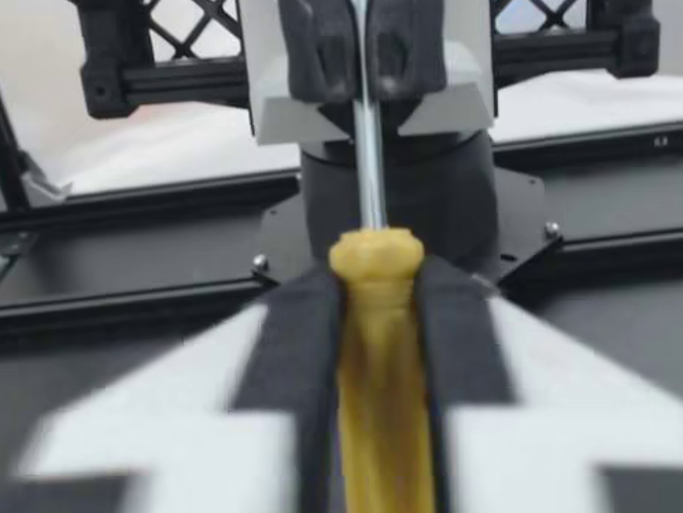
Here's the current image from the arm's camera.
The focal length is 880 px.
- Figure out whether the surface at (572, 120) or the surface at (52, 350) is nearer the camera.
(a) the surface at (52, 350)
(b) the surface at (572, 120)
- (a) the surface at (52, 350)
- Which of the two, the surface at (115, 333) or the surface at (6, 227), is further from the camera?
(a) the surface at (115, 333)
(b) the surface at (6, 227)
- (b) the surface at (6, 227)
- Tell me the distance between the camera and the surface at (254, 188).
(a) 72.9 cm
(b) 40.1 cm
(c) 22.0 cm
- (a) 72.9 cm
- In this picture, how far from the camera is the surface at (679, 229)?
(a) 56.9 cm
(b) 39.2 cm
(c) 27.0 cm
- (a) 56.9 cm
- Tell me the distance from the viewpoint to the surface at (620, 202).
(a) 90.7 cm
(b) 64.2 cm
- (b) 64.2 cm
